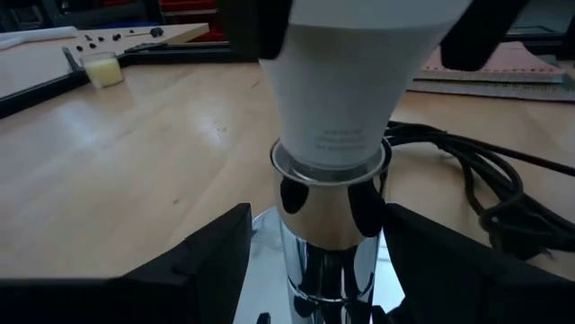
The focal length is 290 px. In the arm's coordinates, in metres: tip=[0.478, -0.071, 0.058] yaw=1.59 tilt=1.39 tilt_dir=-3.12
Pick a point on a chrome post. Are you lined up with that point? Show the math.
Chrome post: pixel (328, 224)
Spot straight below the gripper: (314, 302)
Error right in the picture ≈ 0.002 m
Error up in the picture ≈ -0.021 m, ignoring height (the point only appears above the landing spot because of the viewpoint)
Picture right, in the arm's axes = (cos(yaw), sin(yaw)) = (cos(1.59), sin(1.59)) = (-0.019, 1.000)
Picture up, in the arm's axes = (-sin(yaw), cos(yaw)) = (-1.000, -0.019)
Move = error right * picture right + error up * picture up = 0.002 * (-0.019, 1.000) + (-0.021) * (-1.000, -0.019) = (0.021, 0.002) m
Goal = tip + move = (0.478, -0.071) + (0.021, 0.002) = (0.499, -0.069) m
Length of the move = sqrt(0.021^2 + 0.002^2) = 0.021 m
Lined up (within 0.02 m)? 0.021 >= 0.02, so no
